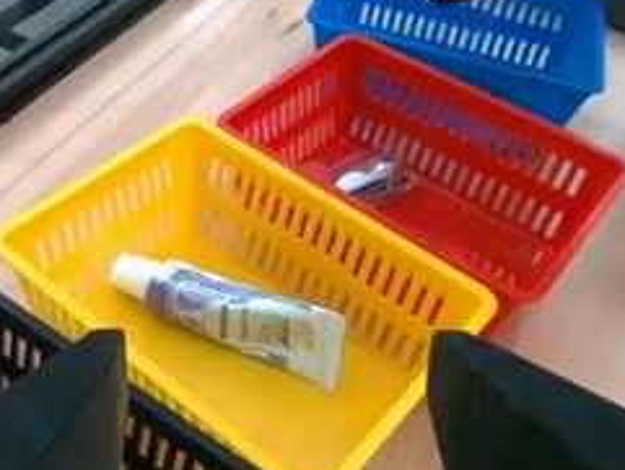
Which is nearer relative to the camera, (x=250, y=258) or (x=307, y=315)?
(x=307, y=315)

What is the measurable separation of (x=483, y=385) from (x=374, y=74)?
35.3 centimetres

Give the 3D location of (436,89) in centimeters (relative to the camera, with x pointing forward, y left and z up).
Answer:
(41.7, -5.9, 7.1)

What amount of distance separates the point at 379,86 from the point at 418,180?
0.05 metres

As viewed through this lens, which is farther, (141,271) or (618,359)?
(618,359)

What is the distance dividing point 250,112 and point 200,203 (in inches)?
1.84

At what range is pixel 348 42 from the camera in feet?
1.40

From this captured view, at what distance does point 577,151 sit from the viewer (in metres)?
0.39

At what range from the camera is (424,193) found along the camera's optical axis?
435 mm

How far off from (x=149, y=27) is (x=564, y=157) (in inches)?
10.33

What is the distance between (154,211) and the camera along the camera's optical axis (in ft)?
1.18

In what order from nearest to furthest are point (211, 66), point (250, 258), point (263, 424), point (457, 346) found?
point (457, 346) < point (263, 424) < point (250, 258) < point (211, 66)

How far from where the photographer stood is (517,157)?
1.349 ft

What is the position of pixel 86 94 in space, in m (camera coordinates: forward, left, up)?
(0.456, 0.126, 0.078)

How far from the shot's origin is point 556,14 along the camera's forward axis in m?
0.52

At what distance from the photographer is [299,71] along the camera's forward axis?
1.318ft

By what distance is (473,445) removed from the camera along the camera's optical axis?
0.313 ft

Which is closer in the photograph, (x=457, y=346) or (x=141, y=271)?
(x=457, y=346)

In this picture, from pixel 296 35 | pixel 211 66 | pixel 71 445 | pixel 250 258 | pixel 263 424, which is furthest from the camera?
pixel 296 35

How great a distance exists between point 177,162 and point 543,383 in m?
0.29

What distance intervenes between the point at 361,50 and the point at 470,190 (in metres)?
0.09

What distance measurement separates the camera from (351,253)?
0.34 meters

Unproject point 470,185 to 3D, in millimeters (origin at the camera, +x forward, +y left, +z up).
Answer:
(428, -76, 24)
